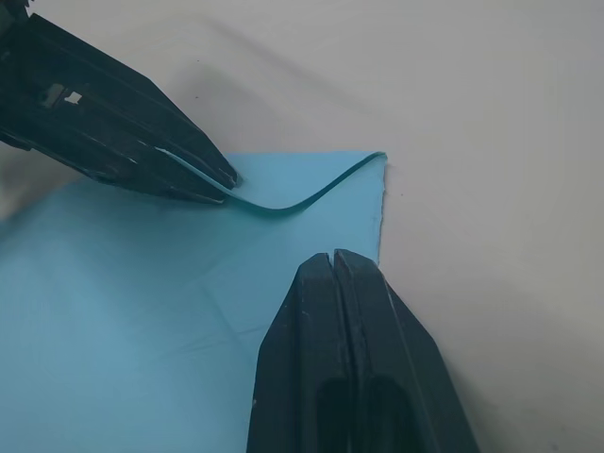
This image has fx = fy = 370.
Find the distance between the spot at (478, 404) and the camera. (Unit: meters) 0.081 meters
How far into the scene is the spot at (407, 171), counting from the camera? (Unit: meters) 0.116 meters
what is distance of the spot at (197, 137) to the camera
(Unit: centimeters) 11.7 centimeters
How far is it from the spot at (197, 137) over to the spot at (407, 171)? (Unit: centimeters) 6.7 centimeters
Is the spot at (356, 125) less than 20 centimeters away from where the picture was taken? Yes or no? yes
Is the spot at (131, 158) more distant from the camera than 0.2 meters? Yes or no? no
